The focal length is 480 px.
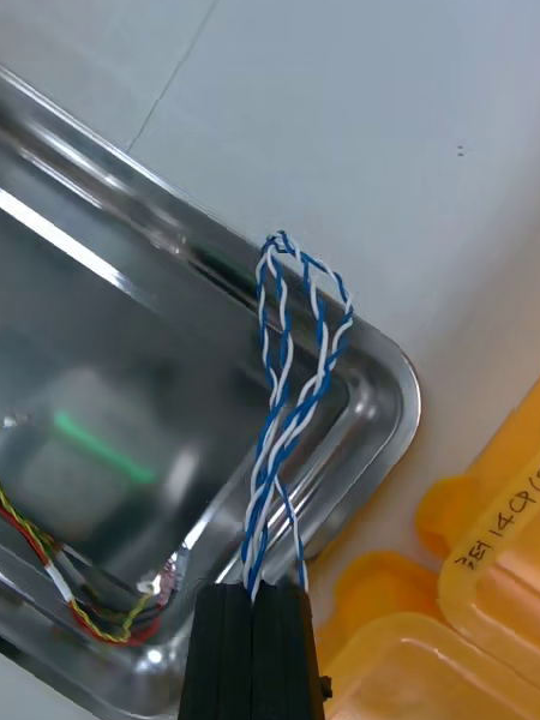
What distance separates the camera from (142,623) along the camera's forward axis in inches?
10.83

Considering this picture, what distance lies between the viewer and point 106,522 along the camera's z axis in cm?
26.9

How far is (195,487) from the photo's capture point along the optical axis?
26.4cm

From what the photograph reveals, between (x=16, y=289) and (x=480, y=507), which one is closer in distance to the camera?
(x=480, y=507)

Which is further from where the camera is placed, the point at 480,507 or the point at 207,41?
the point at 207,41

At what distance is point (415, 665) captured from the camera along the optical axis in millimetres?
272

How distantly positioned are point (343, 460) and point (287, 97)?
0.185 m

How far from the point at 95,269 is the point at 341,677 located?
0.751 feet

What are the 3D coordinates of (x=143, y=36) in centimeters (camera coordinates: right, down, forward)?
(-6.4, -16.2, 23.6)

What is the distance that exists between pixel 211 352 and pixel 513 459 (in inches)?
6.04

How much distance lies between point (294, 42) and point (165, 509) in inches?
9.97

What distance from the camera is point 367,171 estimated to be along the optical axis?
0.239m

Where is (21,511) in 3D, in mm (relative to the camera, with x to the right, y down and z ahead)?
(-147, 90, 271)

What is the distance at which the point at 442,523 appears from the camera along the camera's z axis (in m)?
0.240

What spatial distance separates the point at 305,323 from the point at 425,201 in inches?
3.39

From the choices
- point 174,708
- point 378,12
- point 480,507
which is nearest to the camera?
point 480,507

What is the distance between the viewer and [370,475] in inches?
8.97

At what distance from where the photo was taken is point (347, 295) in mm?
247

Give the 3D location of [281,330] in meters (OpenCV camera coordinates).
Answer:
(0.006, -0.015, 0.247)

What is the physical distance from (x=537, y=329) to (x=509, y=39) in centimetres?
13.9

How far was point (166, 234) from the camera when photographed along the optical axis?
24.5cm

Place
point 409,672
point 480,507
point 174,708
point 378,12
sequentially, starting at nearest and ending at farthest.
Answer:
point 480,507
point 378,12
point 174,708
point 409,672

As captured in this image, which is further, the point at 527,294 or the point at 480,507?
the point at 527,294
